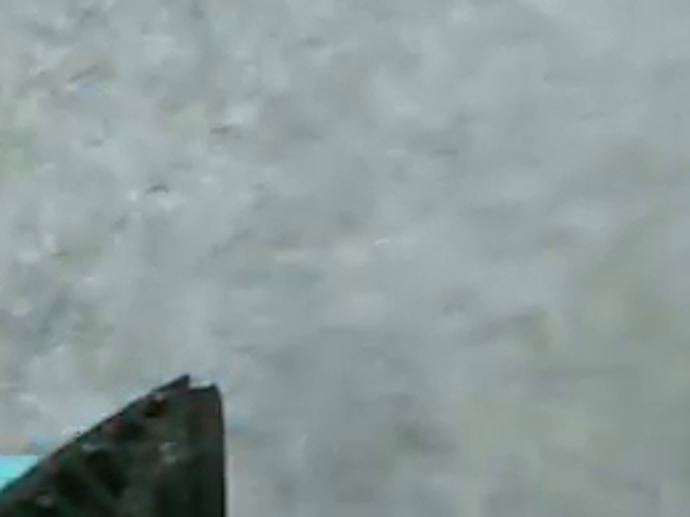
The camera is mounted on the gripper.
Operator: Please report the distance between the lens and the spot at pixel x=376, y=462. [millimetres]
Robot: 196
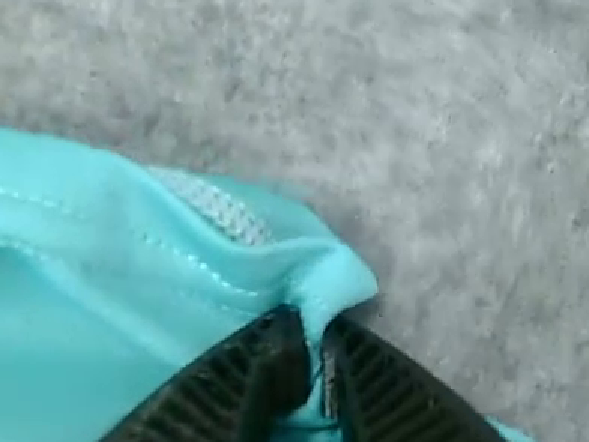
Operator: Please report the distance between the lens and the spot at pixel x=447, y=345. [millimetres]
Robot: 121
